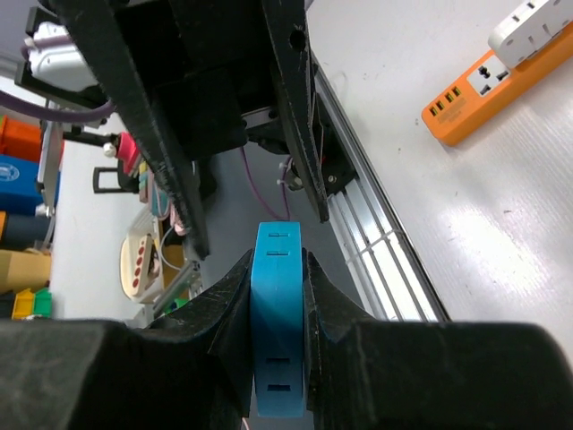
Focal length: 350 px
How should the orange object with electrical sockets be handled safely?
With dry hands, away from liquids.
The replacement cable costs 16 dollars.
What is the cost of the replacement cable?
The replacement cable costs 16 dollars.
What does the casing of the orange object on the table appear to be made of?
It appears to be plastic.
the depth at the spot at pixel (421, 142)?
Approximately 45.1 centimetres
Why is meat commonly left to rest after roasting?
Resting allows the meat to retain more of its juices when it is carved.
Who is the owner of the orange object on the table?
The photo cannot tell.
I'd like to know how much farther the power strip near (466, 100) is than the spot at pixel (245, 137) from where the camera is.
Approximately 17.1 centimetres
